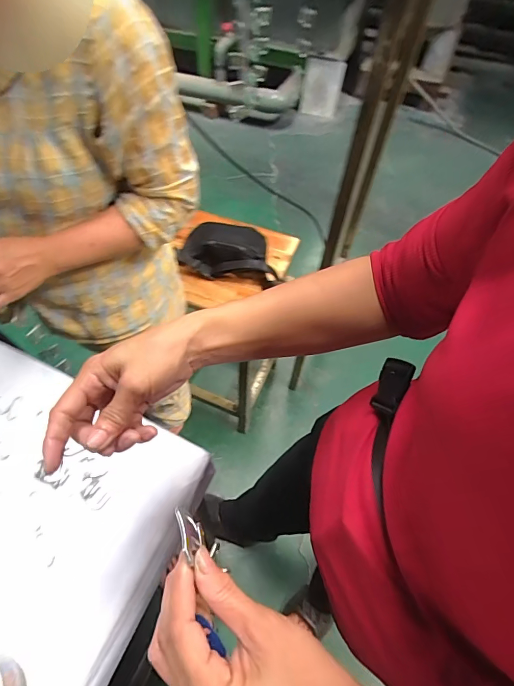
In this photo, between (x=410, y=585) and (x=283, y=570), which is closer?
(x=410, y=585)

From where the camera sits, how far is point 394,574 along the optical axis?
320mm

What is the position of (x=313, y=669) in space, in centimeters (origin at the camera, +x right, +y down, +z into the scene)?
(2.9, 17.1, 21.1)

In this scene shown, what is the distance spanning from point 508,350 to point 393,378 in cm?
20.0

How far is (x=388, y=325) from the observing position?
37.5 cm

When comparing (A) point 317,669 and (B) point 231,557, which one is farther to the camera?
(B) point 231,557

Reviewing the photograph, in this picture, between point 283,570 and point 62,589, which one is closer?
point 62,589

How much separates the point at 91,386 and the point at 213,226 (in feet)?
2.39

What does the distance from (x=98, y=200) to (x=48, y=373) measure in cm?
25.5

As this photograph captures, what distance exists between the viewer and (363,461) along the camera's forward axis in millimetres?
362

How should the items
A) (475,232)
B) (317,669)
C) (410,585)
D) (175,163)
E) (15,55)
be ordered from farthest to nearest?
(15,55)
(175,163)
(410,585)
(475,232)
(317,669)

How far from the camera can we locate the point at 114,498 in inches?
18.52

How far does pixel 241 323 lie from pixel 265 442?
3.695 ft

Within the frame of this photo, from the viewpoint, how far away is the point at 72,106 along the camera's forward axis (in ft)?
1.45

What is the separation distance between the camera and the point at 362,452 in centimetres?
37.0

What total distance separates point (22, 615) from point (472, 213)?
551mm

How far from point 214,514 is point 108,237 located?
875 mm

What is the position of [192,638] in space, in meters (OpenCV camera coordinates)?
(-0.035, 0.154, 0.204)

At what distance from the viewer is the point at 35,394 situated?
20.91 inches

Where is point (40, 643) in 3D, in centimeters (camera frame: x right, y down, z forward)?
(-22.5, 30.9, 39.1)

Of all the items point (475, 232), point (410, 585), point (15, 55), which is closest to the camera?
point (475, 232)

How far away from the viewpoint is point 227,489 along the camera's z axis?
1307mm

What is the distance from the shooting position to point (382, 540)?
32.8 centimetres
